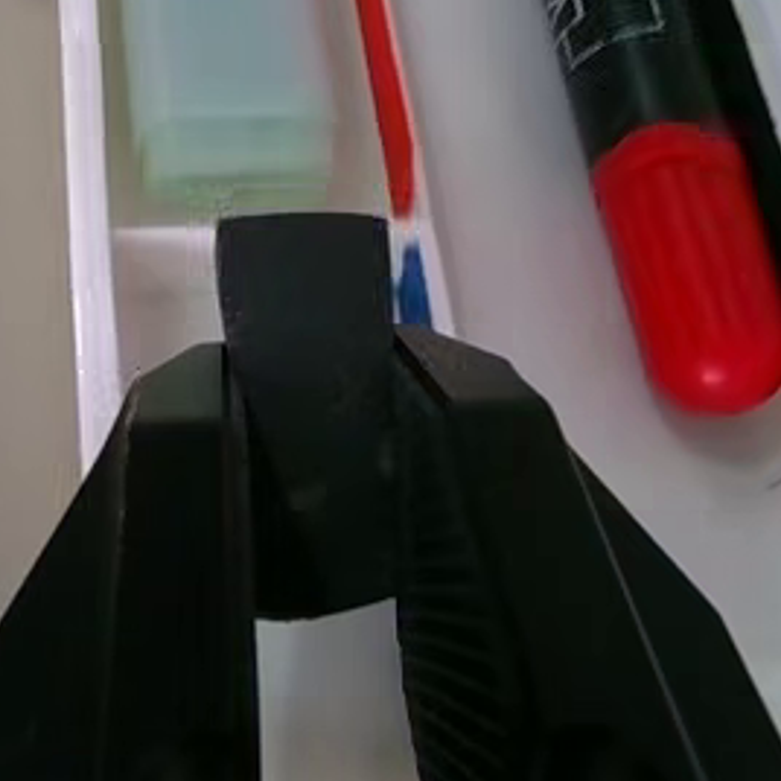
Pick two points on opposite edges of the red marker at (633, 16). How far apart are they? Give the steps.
Actual size: about 1.7 cm
Endpoints: (553, 39), (682, 2)
Size in the image = sqrt((682 - 553)^2 + (39 - 2)^2) = 134 px
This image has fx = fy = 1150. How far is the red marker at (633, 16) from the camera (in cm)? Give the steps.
Depth = focal length * actual size / size in the image = 1150 * 1.7 / 134 = 14.6 cm
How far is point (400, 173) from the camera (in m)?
0.14
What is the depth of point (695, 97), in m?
0.14
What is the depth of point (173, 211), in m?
0.14
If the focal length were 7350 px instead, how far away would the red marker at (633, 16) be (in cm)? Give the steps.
Depth = focal length * actual size / size in the image = 7350 * 1.7 / 134 = 93.2 cm
